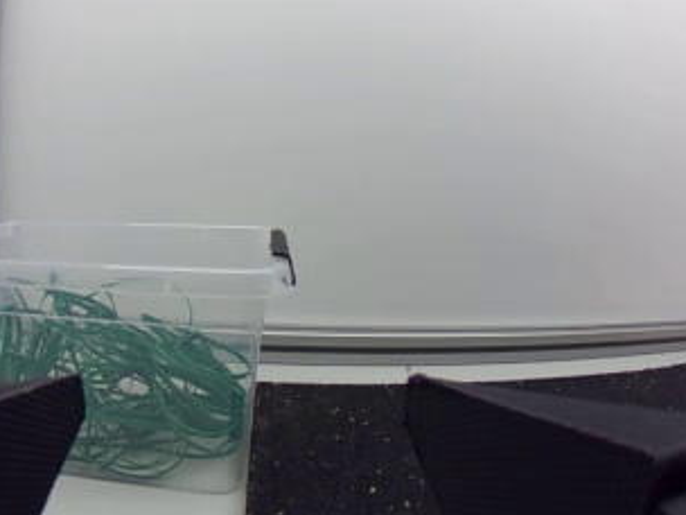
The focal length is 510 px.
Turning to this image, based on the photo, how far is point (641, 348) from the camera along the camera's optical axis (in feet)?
2.262

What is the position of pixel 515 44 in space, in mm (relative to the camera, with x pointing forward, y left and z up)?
(612, -239, 275)

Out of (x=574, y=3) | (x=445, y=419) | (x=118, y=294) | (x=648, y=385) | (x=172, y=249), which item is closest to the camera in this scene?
(x=445, y=419)

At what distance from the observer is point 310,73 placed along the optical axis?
1.919 ft

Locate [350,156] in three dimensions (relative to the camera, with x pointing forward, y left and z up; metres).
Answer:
(0.613, -0.011, 0.121)

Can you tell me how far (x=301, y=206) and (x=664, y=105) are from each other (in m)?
0.593

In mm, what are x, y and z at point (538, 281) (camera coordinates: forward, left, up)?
(686, -277, -33)

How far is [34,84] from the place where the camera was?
1.753ft

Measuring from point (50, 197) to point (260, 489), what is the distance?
0.457 metres

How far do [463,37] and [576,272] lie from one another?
35.9 cm

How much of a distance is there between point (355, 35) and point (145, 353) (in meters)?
0.456

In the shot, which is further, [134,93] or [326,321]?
[326,321]

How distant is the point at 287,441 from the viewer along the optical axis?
1.339ft

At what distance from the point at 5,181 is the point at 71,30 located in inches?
8.53

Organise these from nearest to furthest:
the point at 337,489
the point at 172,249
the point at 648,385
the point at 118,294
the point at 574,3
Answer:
the point at 118,294, the point at 337,489, the point at 172,249, the point at 648,385, the point at 574,3

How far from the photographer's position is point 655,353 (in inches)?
27.24

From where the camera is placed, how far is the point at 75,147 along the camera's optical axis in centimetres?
56.0

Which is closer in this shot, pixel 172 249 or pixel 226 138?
pixel 172 249

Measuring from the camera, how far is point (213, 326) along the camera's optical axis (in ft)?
0.998

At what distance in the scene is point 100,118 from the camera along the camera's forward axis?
55.8 centimetres

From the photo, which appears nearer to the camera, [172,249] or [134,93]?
[172,249]

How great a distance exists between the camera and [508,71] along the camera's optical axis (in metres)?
0.618

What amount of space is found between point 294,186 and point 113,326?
35.2cm
